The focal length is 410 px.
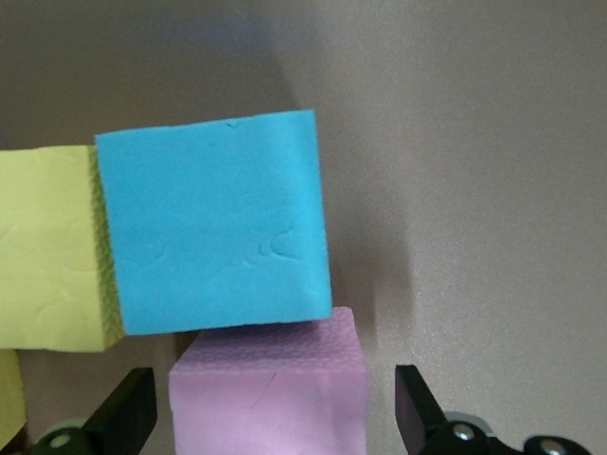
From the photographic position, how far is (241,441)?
118mm

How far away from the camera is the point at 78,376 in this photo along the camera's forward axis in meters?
0.181

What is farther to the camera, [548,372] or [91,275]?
[548,372]

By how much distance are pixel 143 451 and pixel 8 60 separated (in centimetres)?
17.8

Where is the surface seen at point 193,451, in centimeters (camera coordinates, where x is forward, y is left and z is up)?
(11.8, 3.2, -6.5)

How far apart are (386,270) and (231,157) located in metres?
0.092

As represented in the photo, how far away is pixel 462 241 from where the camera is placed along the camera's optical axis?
6.67 inches

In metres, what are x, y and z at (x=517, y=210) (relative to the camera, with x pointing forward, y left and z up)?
(0.167, -0.088, 0.007)

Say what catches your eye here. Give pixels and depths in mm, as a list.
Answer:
- pink block (270, 400): 117 mm
- light blue block (211, 221): 109 mm
- yellow block (26, 246): 112 mm

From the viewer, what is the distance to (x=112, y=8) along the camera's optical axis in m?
0.162

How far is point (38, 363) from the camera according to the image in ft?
0.593

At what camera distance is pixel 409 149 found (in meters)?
0.165

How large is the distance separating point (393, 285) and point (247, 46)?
115mm

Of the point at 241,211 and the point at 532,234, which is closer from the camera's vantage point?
the point at 241,211

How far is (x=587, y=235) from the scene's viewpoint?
168 mm

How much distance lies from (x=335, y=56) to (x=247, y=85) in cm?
3.7

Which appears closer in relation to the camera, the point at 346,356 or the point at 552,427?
the point at 346,356

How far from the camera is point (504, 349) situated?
0.174 m
